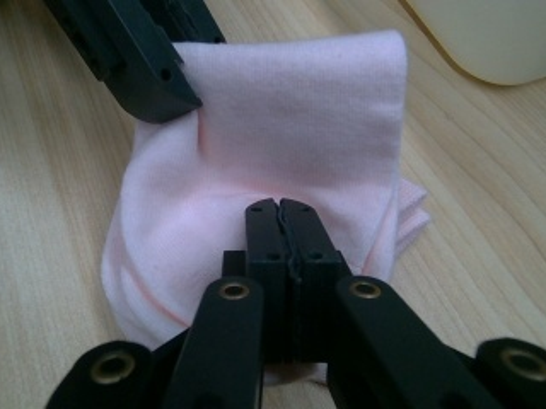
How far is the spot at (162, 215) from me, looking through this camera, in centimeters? 9.1 cm
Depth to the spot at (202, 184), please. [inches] 3.8 in
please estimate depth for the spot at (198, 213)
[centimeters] 9.3 cm
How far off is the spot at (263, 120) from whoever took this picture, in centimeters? 8.7 cm
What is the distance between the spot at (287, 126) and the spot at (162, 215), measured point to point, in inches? 1.5 in
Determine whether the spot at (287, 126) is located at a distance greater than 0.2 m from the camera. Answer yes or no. No
